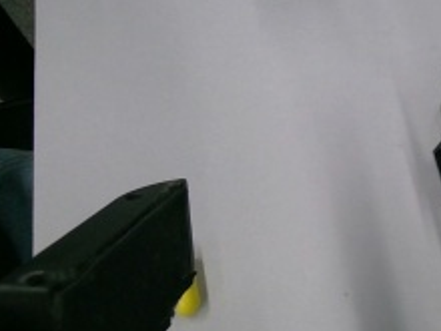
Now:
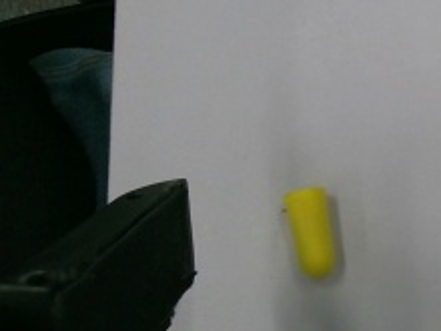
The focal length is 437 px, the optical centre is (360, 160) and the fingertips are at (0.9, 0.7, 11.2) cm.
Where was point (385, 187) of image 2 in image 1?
[236, 248]
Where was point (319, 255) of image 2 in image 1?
[189, 301]
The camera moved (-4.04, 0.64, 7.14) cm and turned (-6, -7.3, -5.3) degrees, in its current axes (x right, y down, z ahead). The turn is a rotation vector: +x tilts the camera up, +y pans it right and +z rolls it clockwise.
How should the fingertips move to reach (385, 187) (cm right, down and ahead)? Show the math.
Same point in image 1: (236, 248)
Lens distortion: small
Corrected for the turn = (236, 248) rotated by (6, 7.3, 5.3) degrees = (290, 191)
Parallax in x = 290 - 385 = -95 px
Pixels from centre = 290 - 360 = -70 px
Depth = (focal length × move right - pixels from centre × move ahead) / parallax = (437 × (-4.04) - (-70) × 7.14) / (-95) = (-1765.48 - (-499.8)) / (-95) = -1265.68 / (-95) = 13.3 cm
Right of the camera = (x - centre x) × depth / focal length = (385 - 360) × 13.3 / 437 = 0.8 cm
Down from the camera = (y - centre y) × depth / focal length = (187 - 160) × 13.3 / 437 = 0.8 cm
From the fingertips = (right, down, depth) - fingertips = (0.8, 0.8, 13.3) - (0.9, 0.7, 11.2) = (-0.1, 0.1, 2.1) cm
Is that point where the fingertips would close? no
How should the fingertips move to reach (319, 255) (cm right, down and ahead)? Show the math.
Same point in image 1: (189, 301)
Lens distortion: small
Corrected for the turn = (189, 301) rotated by (6, 7.3, 5.3) degrees = (245, 235)
Parallax in x = 245 - 319 = -74 px
Pixels from centre = 245 - 360 = -115 px
Depth = (focal length × move right - pixels from centre × move ahead) / parallax = (437 × (-4.04) - (-115) × 7.14) / (-74) = (-1765.48 - (-821.1)) / (-74) = -944.38 / (-74) = 12.8 cm
Right of the camera = (x - centre x) × depth / focal length = (319 - 360) × 12.8 / 437 = -1.2 cm
Down from the camera = (y - centre y) × depth / focal length = (255 - 160) × 12.8 / 437 = 2.8 cm
From the fingertips = (right, down, depth) - fingertips = (-1.2, 2.8, 12.8) - (0.9, 0.7, 11.2) = (-2.1, 2.1, 1.6) cm
Is that point where the fingertips would close? no
